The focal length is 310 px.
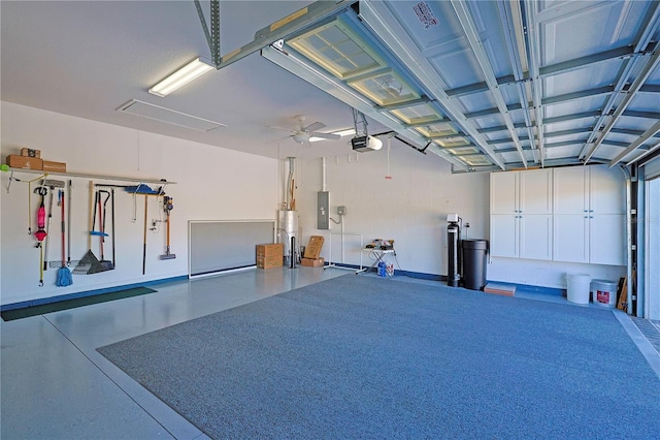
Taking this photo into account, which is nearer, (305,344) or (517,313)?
(305,344)

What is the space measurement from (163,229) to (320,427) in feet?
18.2

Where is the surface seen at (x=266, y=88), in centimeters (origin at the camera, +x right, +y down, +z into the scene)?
(-79, -164, 383)

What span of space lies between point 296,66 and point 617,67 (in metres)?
2.32

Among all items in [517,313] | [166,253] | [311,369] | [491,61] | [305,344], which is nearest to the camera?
[491,61]

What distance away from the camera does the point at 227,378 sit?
106 inches

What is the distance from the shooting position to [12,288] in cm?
457

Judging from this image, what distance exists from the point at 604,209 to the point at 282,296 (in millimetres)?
5558

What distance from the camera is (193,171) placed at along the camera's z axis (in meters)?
6.82

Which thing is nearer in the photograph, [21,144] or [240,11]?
[240,11]

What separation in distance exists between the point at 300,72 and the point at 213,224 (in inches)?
224

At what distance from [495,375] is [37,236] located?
20.9 feet

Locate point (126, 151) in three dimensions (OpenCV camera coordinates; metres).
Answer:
(-3.80, -1.28, 5.73)

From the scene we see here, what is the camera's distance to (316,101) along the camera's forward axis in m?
4.21

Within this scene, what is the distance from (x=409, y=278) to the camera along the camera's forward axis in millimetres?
7082

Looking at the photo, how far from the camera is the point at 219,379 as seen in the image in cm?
269

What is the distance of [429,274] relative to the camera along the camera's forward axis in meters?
6.91

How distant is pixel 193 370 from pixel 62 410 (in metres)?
0.92

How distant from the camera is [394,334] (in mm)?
3736

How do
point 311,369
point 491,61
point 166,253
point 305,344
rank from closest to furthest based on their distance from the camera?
point 491,61
point 311,369
point 305,344
point 166,253

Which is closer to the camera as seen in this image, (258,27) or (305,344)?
(258,27)

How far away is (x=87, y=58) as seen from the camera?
3.18 meters

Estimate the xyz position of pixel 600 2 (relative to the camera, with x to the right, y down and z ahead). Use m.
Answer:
(1.44, -1.15, 1.63)
